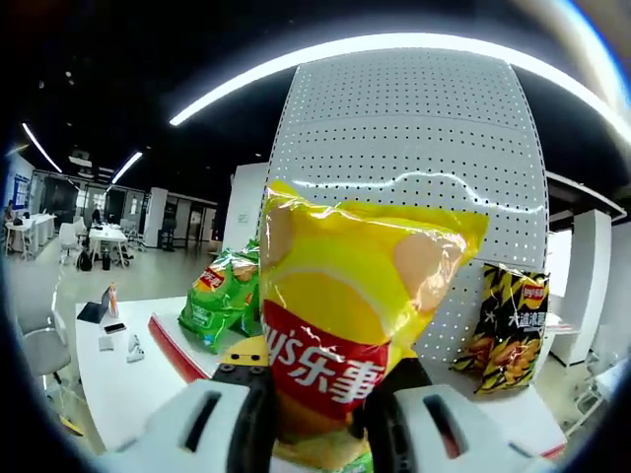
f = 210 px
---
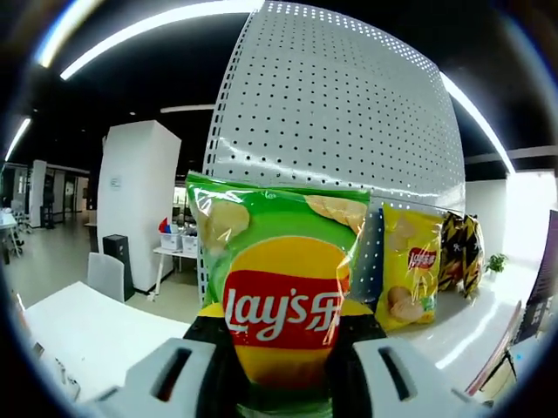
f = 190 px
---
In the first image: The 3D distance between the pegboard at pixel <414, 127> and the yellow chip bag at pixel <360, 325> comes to 455 millimeters.
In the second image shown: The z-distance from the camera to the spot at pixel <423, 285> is 197 millimeters.
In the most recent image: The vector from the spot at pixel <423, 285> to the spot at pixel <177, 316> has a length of 2384 millimeters.
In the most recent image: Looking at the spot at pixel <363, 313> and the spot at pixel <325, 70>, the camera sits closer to the spot at pixel <363, 313>.
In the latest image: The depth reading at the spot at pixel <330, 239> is 73 millimeters.
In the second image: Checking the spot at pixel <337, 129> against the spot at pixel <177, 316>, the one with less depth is the spot at pixel <337, 129>.
